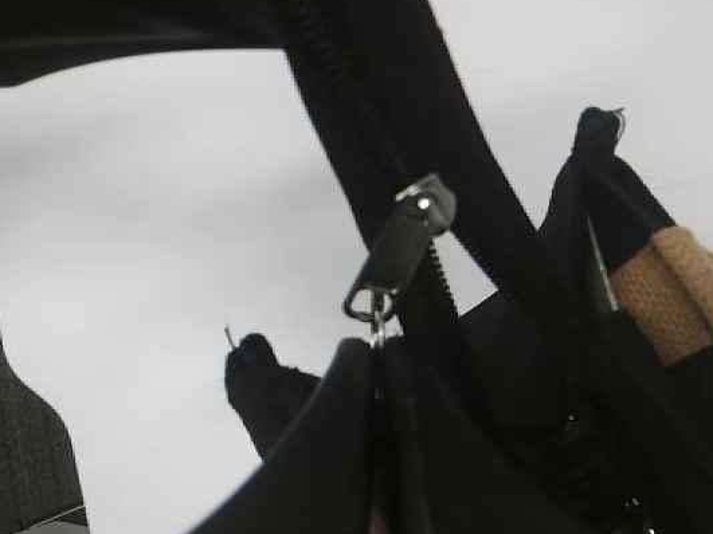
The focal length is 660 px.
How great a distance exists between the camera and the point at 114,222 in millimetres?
391

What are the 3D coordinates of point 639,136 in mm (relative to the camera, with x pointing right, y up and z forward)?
(160, 74, 367)

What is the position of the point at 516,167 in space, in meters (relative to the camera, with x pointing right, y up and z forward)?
(0.090, 0.057, 0.368)

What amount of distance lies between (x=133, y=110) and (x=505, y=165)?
0.234 metres

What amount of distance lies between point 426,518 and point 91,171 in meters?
0.387

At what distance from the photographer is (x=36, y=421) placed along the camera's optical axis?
1147mm

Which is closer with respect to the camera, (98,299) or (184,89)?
(98,299)

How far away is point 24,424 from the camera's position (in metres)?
1.150

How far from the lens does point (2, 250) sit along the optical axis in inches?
15.48

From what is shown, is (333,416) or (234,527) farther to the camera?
(333,416)

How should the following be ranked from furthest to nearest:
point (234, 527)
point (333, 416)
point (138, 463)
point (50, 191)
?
point (50, 191) > point (138, 463) > point (333, 416) > point (234, 527)

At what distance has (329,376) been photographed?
10.2 cm

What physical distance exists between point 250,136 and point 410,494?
35.2 centimetres

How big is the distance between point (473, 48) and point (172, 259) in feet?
0.727

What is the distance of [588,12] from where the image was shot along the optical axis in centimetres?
40.6

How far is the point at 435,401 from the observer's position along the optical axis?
3.68 inches

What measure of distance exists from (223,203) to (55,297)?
0.104 m

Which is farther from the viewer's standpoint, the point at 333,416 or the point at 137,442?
the point at 137,442

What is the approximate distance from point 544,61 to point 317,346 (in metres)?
0.221

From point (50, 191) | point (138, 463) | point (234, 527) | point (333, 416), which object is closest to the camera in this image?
point (234, 527)

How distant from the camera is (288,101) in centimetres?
40.8

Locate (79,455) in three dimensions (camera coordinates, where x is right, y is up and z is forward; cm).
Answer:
(-13.7, -9.3, 33.8)

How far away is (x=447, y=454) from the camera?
0.265 feet
